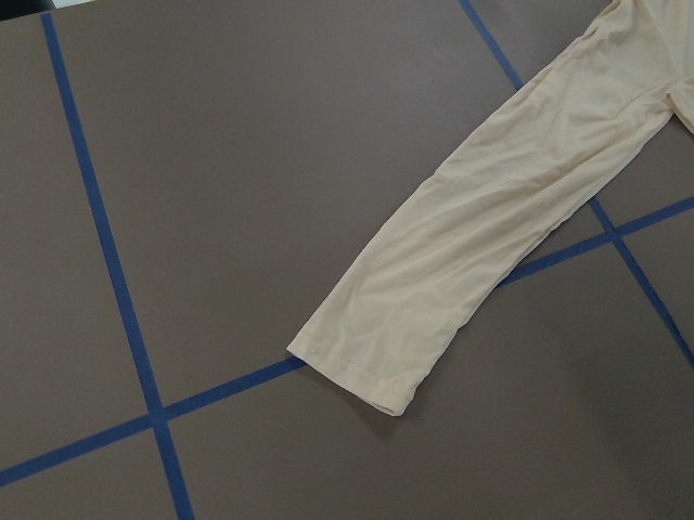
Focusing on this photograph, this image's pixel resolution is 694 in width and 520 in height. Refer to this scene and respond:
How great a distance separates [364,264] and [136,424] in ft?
0.68

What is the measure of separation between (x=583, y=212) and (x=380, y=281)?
0.651 feet

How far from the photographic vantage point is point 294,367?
38.0 centimetres

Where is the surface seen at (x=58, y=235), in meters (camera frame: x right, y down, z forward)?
(-0.230, -0.022, 0.400)

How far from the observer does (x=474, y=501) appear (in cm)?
35.8

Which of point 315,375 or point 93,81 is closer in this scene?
point 315,375

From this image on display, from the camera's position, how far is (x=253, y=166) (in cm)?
43.7

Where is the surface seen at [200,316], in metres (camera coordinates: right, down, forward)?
(-0.113, 0.041, 0.387)

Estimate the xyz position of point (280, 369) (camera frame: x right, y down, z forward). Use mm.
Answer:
(-50, 80, 378)

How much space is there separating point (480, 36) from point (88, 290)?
0.44 meters

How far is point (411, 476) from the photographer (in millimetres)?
360

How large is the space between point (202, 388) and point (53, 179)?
217mm

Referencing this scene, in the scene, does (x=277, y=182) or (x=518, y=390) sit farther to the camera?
(x=277, y=182)

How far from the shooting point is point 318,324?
0.39 meters

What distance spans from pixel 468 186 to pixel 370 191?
0.09 meters

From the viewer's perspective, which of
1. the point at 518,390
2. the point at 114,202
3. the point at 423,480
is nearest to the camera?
the point at 423,480

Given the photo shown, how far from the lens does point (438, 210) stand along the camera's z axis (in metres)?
0.43

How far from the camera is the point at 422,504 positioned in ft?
1.16

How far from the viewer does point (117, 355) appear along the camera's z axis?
1.219 ft

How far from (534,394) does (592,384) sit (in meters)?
0.05

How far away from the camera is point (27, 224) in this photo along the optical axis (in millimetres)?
401

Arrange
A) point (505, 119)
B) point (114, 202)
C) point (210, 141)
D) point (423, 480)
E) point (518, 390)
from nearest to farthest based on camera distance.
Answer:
point (423, 480), point (518, 390), point (114, 202), point (210, 141), point (505, 119)
